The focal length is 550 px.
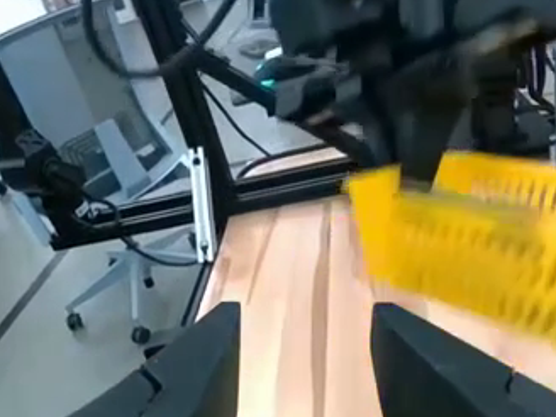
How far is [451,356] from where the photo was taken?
0.260 feet

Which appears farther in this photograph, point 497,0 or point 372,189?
point 372,189

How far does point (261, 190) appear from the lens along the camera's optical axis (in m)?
0.780

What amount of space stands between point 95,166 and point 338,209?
1.372 meters

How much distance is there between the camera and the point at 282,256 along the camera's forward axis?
639 millimetres

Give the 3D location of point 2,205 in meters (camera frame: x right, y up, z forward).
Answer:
(-2.002, 0.019, 3.900)

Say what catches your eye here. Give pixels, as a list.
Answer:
- tray (544, 253)

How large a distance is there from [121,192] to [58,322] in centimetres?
77.5

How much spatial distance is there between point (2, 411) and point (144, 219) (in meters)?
1.507

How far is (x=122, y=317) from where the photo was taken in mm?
2199

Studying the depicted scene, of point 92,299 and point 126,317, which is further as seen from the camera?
point 92,299

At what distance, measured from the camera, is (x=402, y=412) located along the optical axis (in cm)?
8.8

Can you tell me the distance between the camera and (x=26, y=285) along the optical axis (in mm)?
2692

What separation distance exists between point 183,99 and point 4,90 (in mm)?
290

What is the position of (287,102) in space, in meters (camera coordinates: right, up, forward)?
(0.006, 0.073, 0.382)

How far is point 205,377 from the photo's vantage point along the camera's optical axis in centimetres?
7.1

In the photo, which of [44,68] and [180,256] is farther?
[180,256]

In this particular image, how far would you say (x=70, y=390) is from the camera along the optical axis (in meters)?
1.884
